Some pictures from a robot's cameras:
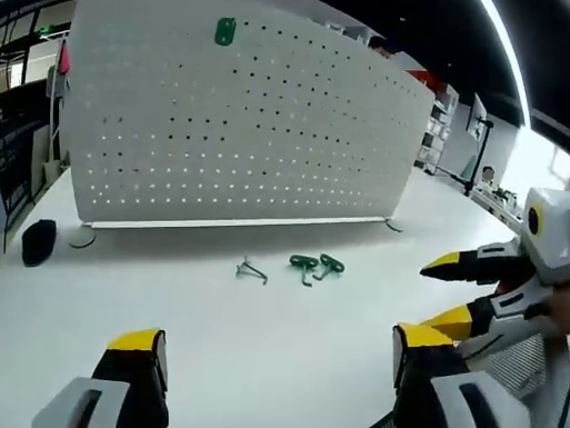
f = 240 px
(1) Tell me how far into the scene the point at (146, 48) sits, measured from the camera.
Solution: Somewhere near 21.2cm.
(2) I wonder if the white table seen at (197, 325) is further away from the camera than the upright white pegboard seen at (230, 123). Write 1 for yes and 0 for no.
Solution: 0
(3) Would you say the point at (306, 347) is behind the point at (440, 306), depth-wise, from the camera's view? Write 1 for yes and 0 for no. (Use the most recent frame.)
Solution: 0
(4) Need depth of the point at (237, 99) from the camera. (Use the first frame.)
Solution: It's 30.7cm away.
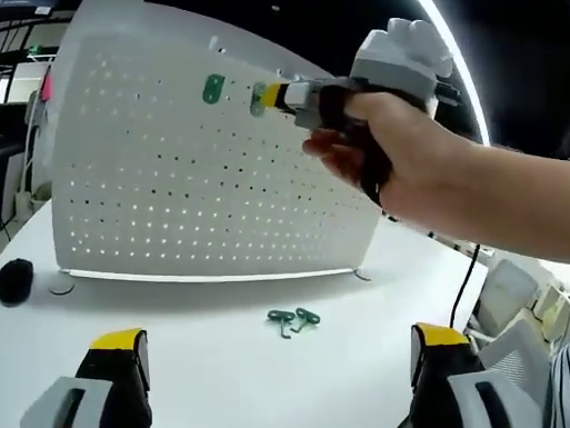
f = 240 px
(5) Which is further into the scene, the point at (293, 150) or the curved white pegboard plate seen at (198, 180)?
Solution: The point at (293, 150) is the farther one.
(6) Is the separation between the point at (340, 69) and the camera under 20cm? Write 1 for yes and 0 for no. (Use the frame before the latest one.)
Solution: 0
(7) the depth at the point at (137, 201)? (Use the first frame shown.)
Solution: Roughly 31.9cm from the viewpoint.
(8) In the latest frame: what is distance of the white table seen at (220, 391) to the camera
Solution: The white table seen at (220, 391) sits about 19.5cm away.
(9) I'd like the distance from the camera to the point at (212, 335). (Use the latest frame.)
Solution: The point at (212, 335) sits about 27.8cm away.
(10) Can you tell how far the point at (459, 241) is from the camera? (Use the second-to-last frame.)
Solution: I'd estimate 62.5cm.
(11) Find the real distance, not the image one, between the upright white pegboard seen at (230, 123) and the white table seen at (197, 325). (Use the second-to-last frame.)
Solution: Around 27.4cm.
